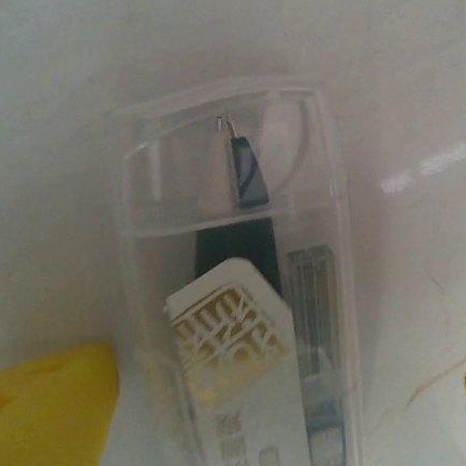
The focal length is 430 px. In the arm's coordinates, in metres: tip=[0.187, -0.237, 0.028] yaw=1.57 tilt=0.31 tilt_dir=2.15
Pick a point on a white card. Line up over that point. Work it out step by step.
White card: pixel (235, 349)
Where the gripper would land: (291, 364)
Gap right in the image ≈ -0.013 m
Gap up in the image ≈ 0.012 m
Image right, in the arm's axes = (cos(yaw), sin(yaw)) = (cos(1.57), sin(1.57)) = (0.001, 1.000)
Image up, in the arm's axes = (-sin(yaw), cos(yaw)) = (-1.000, 0.001)
Move = gap right · image right + gap up · image up = -0.013 · (0.001, 1.000) + 0.012 · (-1.000, 0.001) = (-0.012, -0.013) m
Goal = tip + move = (0.187, -0.237) + (-0.012, -0.013) = (0.175, -0.250) m
Length of the move = √((-0.012)² + (-0.013)²) = 0.018 m
Already lined up (within 0.02 m)? 0.018 < 0.02, so yes
